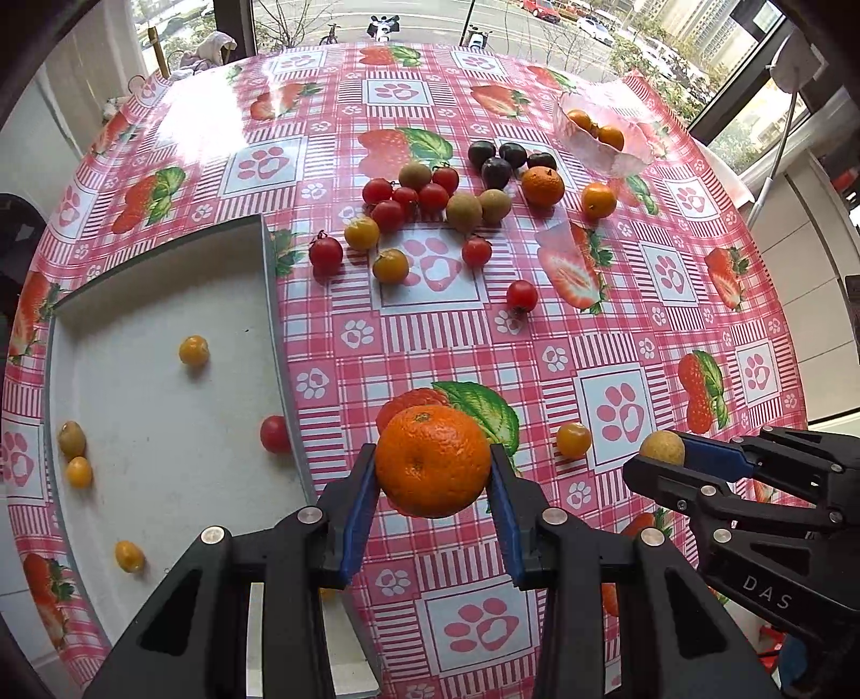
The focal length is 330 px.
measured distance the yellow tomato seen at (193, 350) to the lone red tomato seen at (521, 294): 21.0 centimetres
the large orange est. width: 3.8 centimetres
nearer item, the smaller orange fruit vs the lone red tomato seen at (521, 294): the lone red tomato
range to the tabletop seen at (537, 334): 22.3 centimetres
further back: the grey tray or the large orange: the grey tray
